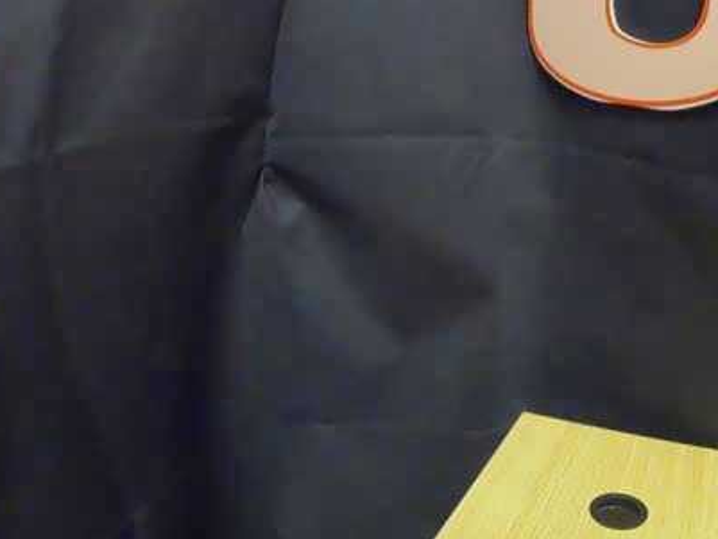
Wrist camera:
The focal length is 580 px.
what is distance of pixel (444, 102) to the camera
55.8 cm.
How far is pixel (623, 172) from pixel (330, 511)?
60.5 cm.
Pixel (290, 380) and pixel (699, 511): which is further from the camera?
Pixel (290, 380).
Pixel (623, 172) further away than pixel (466, 432)?
No.
Is pixel (330, 511) less than 140 cm out from the lens?
Yes.
From the camera, how far is pixel (563, 102)?
50.6 cm.
What's the distance between pixel (563, 102) and pixel (290, 380)?
46.6 cm.
How far apart are pixel (466, 432) and pixel (699, 511) in real space, point to point?
30.4 cm.
